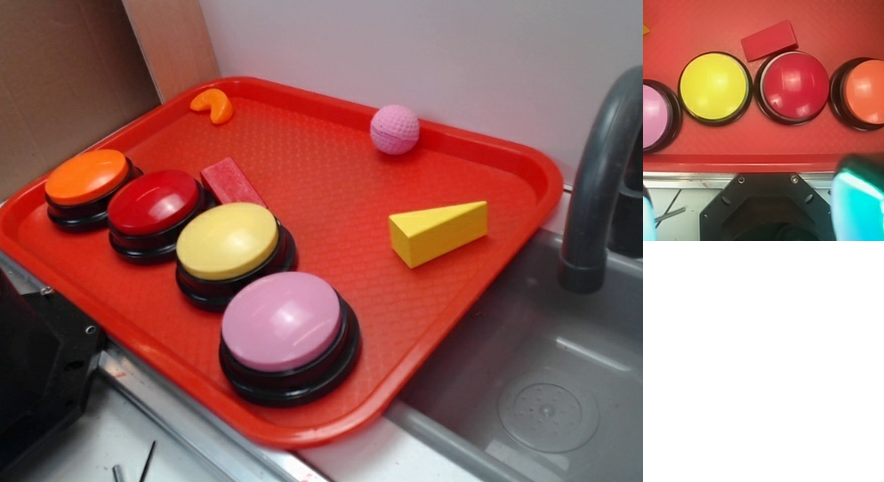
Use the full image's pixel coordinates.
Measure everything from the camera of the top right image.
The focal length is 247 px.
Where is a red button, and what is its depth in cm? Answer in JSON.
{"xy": [794, 85], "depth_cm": 26.0}
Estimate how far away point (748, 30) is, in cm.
29.8
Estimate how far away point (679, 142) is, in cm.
28.7
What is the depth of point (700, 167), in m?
0.276
